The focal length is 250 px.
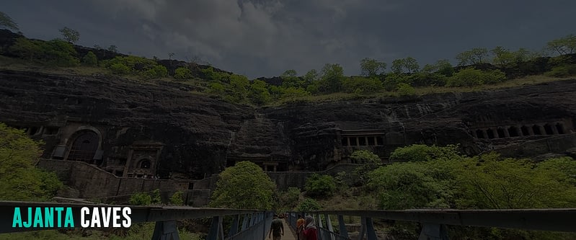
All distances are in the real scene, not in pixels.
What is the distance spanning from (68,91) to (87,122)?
5.61 m

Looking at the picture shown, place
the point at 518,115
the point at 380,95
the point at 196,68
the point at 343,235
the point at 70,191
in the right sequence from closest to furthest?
the point at 343,235 < the point at 70,191 < the point at 518,115 < the point at 380,95 < the point at 196,68

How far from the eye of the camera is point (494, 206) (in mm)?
14734

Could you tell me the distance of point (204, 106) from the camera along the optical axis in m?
39.4

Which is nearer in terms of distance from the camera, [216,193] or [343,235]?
[343,235]

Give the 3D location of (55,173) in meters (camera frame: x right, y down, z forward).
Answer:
(-23.32, 5.34, 25.50)

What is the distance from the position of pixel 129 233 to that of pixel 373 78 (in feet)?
187

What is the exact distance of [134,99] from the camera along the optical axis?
126 feet

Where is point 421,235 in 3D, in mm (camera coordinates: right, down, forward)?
(1272, 1100, 2428)

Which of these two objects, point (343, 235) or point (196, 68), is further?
point (196, 68)

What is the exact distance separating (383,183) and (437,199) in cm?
368

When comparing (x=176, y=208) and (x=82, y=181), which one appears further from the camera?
(x=82, y=181)

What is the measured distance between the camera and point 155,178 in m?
31.1

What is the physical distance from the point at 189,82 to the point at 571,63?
74.6 meters

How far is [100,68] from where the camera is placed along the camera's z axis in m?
56.0

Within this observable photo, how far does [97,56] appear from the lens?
63000mm

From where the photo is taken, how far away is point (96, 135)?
3556cm

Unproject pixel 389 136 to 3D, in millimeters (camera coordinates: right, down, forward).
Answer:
(13573, 2214, 34000)

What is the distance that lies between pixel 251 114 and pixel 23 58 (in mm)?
45851

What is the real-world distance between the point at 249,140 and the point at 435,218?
35069 millimetres

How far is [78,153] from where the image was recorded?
3459 centimetres

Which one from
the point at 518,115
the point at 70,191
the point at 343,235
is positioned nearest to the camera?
the point at 343,235

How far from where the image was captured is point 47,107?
34.3 meters
